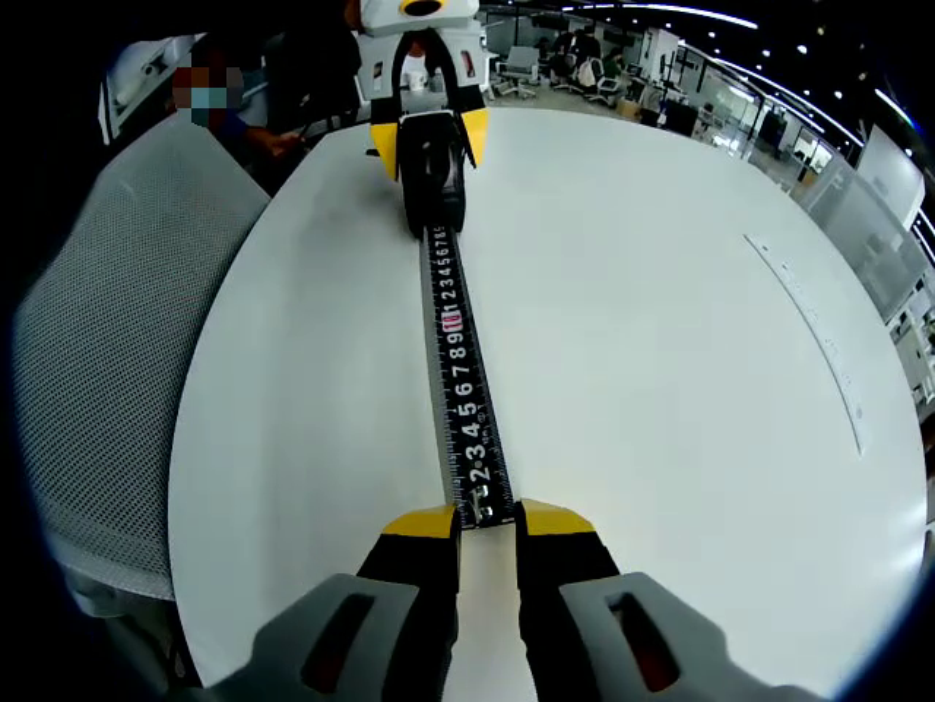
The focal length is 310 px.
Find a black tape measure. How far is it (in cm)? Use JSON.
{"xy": [472, 449], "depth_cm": 12.8}
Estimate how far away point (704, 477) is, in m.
0.127
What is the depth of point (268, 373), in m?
0.161
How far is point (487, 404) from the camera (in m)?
0.141
